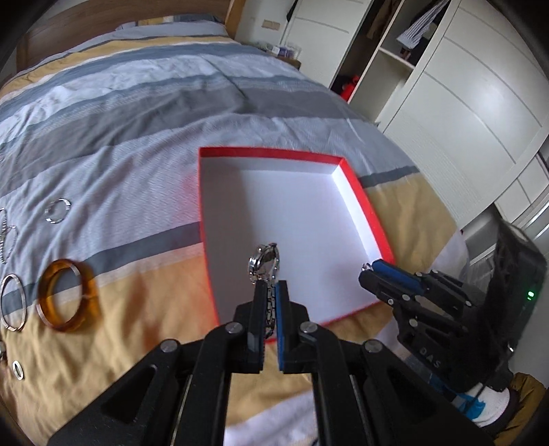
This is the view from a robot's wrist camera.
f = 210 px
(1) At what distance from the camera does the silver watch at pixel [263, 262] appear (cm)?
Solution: About 13.9 cm.
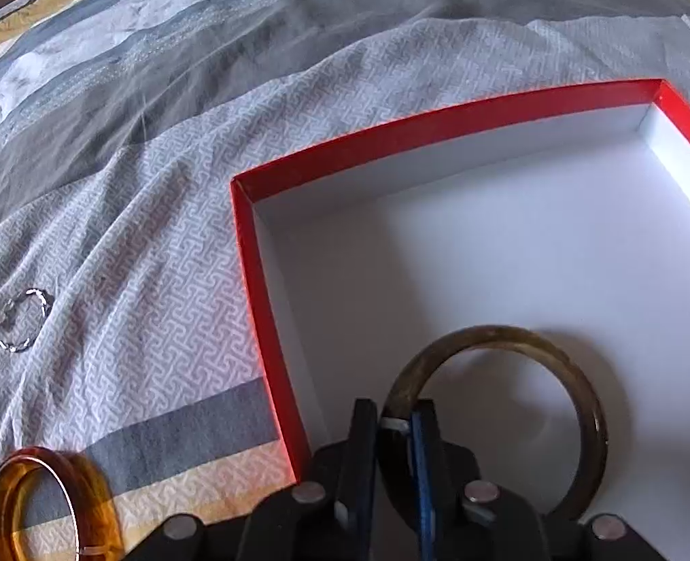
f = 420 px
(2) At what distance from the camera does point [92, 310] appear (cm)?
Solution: About 16.8 cm.
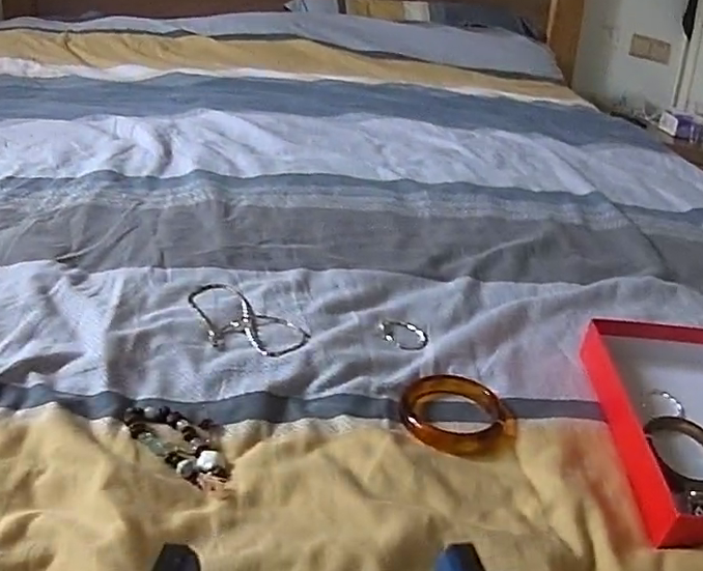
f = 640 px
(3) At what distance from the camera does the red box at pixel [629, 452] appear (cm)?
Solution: About 40.5 cm.
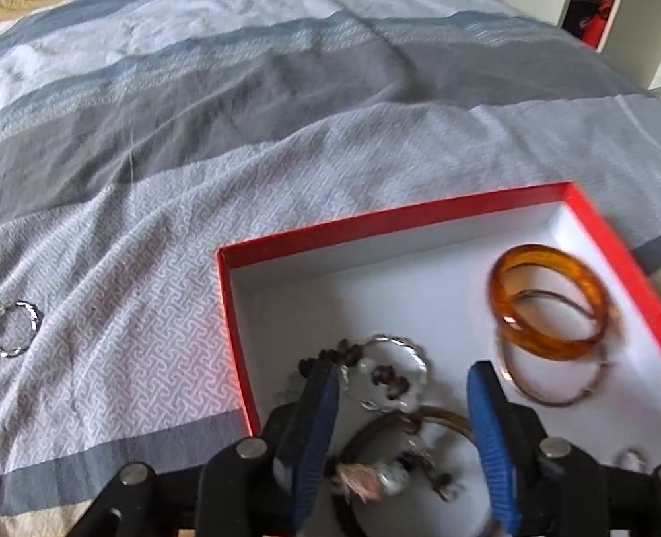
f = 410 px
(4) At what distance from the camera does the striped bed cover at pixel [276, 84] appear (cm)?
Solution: About 33.0 cm.
